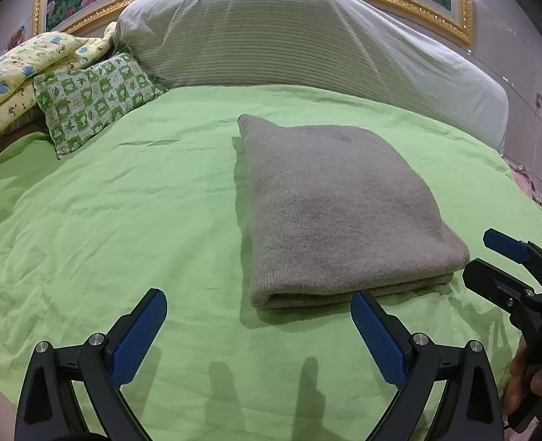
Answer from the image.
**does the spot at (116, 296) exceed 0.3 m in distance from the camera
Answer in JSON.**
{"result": false}

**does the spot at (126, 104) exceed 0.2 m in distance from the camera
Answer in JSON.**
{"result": true}

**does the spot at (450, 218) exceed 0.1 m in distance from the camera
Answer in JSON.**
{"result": true}

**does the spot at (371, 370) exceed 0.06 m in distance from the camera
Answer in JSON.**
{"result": true}

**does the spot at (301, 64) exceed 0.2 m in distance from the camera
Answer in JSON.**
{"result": true}

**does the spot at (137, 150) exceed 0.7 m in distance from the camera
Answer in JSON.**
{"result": false}

